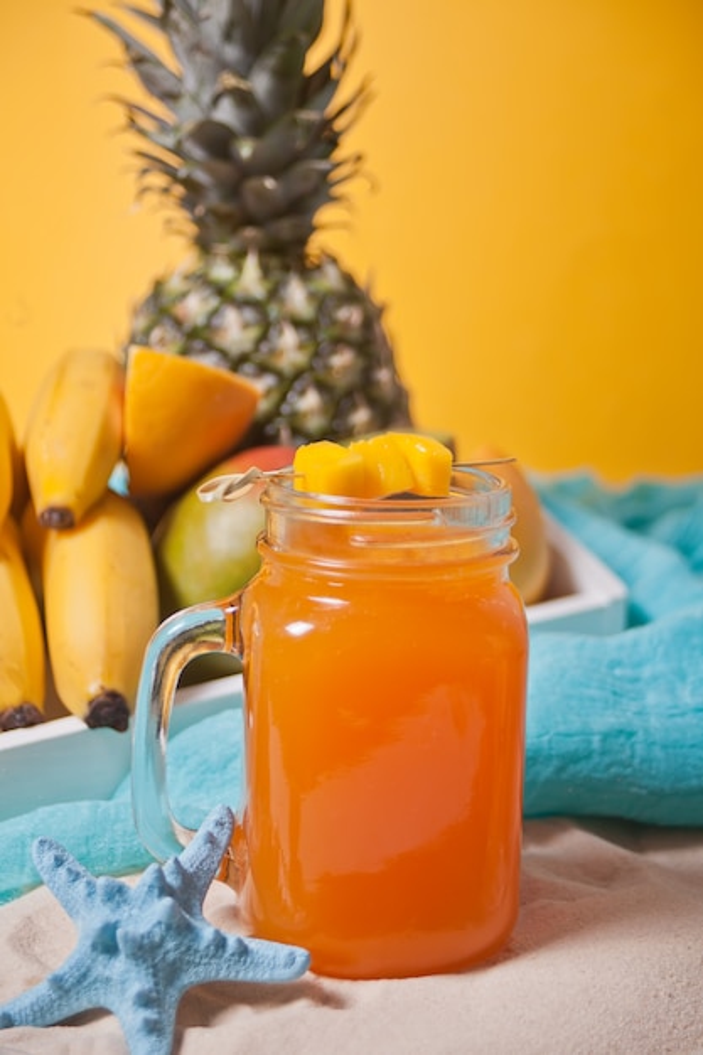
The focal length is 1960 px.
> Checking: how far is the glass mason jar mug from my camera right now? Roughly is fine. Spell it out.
Fifty-five centimetres
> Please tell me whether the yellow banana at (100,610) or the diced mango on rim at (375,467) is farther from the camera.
The yellow banana
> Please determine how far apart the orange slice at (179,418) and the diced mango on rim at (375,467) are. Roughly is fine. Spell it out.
Twenty-one centimetres
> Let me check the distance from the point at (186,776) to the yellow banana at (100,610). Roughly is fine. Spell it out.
Seven centimetres
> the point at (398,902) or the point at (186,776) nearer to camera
The point at (398,902)
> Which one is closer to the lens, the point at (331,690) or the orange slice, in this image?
The point at (331,690)
